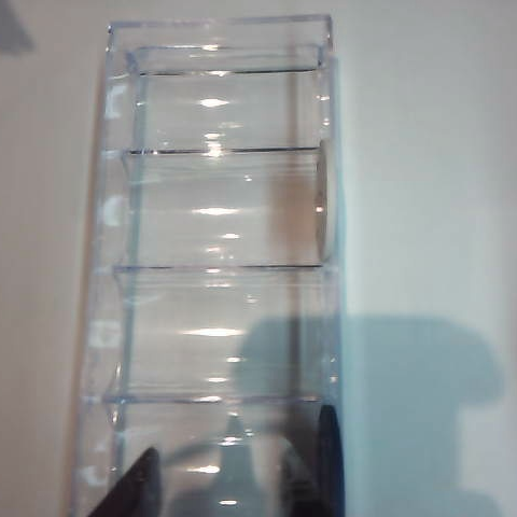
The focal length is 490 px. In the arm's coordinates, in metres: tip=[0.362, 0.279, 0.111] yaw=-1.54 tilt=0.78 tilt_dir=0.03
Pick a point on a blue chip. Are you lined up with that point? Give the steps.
Blue chip: at (327, 464)
Going straight down, the gripper lands at: (239, 417)
Error right in the image ~ 0.027 m
Error up in the image ~ -0.010 m
Image right, in the arm's axes = (cos(yaw), sin(yaw)) = (cos(-1.54), sin(-1.54)) = (0.031, -1.000)
Image up, in the arm's axes = (-sin(yaw), cos(yaw)) = (1.000, 0.031)
Move = error right * image right + error up * image up = 0.027 * (0.031, -1.000) + (-0.010) * (1.000, 0.031) = (-0.009, -0.027) m
Target = tip + move = (0.362, 0.279) + (-0.009, -0.027) = (0.353, 0.252) m
Length of the move = sqrt((-0.009)**2 + (-0.027)**2) = 0.028 m
Lined up (within 0.02 m)? 0.028 >= 0.02, so no
